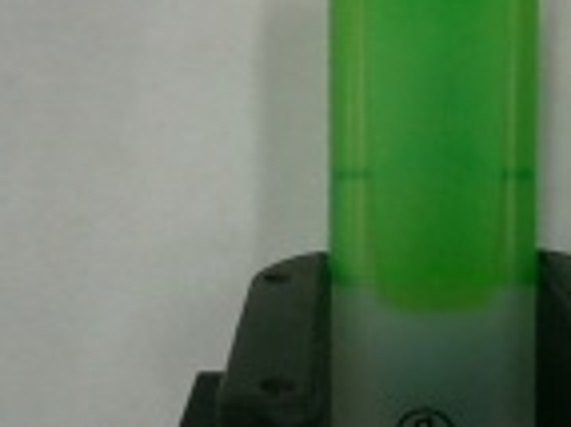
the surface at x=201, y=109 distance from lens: 12.2 cm.
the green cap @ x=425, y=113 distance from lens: 8.5 cm.
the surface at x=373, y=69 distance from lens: 8.6 cm.
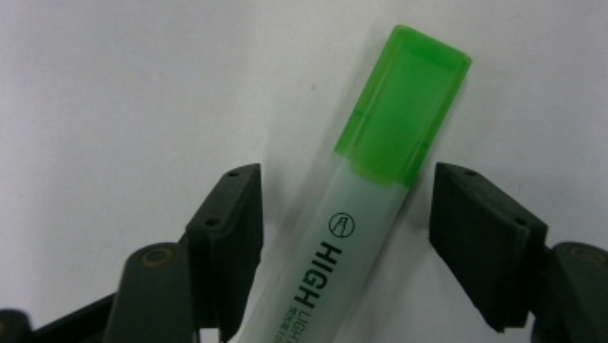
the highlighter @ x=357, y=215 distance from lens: 10.0 cm.
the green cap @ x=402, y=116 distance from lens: 9.8 cm.
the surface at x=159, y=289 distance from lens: 5.4 cm.
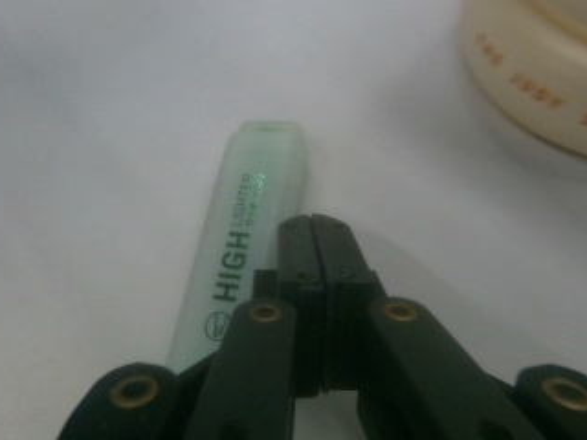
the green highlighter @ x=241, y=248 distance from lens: 9.2 cm.
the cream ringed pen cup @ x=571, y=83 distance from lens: 10.0 cm.
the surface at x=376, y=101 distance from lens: 13.7 cm.
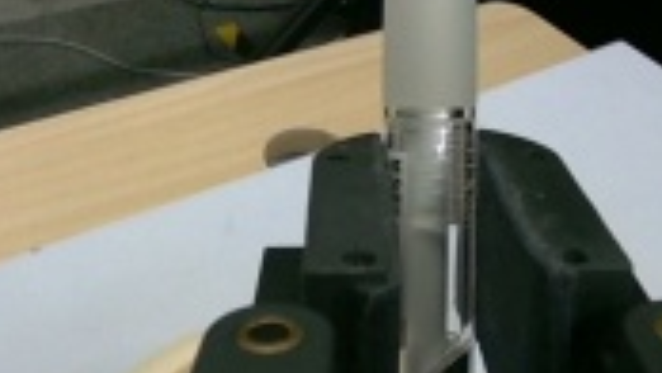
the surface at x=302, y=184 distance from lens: 38.7 cm.
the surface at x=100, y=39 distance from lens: 161.4 cm.
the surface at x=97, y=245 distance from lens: 34.0 cm.
